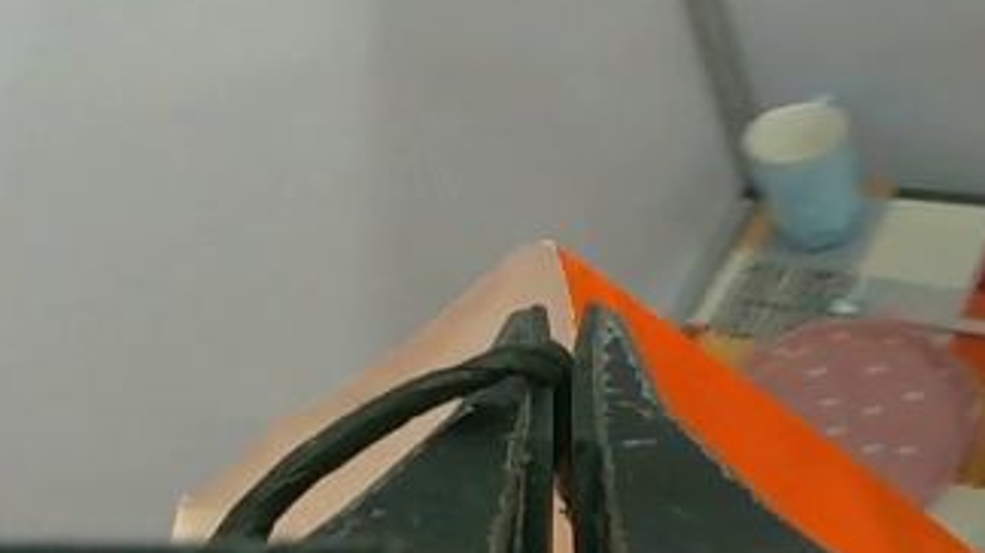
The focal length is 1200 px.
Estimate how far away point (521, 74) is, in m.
0.888
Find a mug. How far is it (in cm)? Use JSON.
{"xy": [798, 144], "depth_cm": 104.4}
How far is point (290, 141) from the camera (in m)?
0.714
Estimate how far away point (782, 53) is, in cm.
106.8
